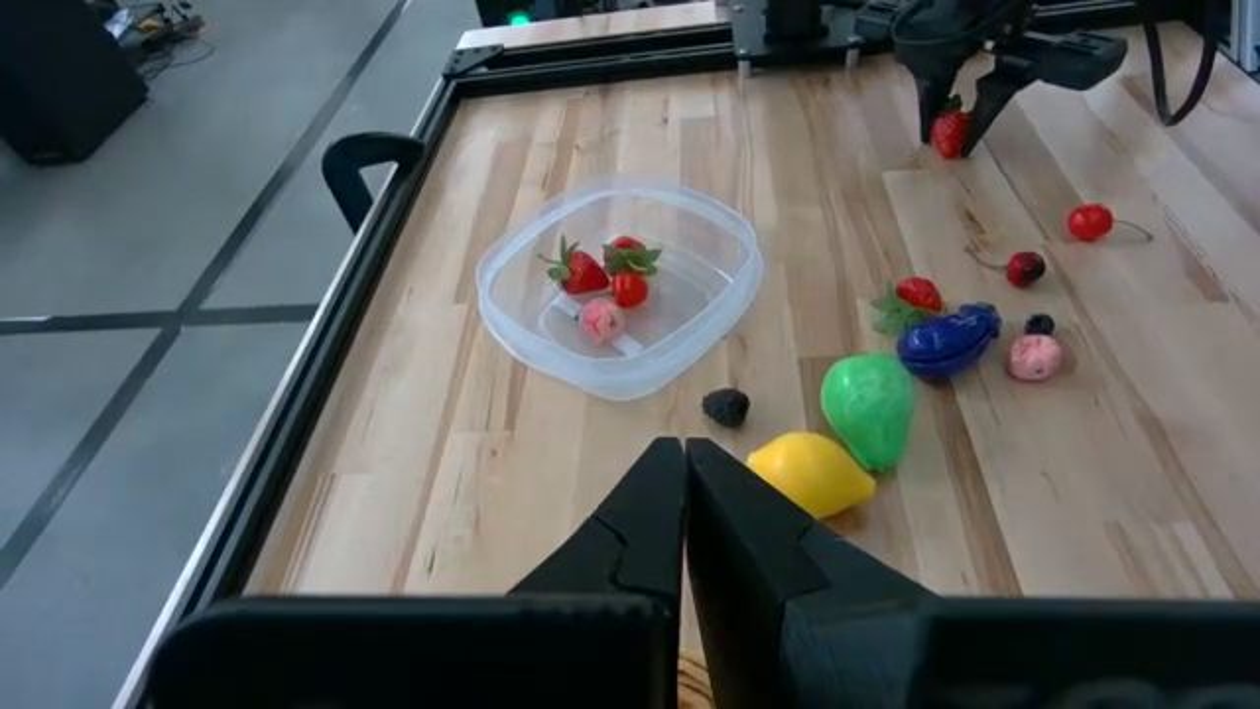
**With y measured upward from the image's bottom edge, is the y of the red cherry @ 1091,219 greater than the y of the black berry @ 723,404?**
yes

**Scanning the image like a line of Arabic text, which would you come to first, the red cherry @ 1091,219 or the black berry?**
the red cherry

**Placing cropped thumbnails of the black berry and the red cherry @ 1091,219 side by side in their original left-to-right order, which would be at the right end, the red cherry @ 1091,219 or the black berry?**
the red cherry

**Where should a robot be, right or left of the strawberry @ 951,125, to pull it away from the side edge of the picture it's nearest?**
left

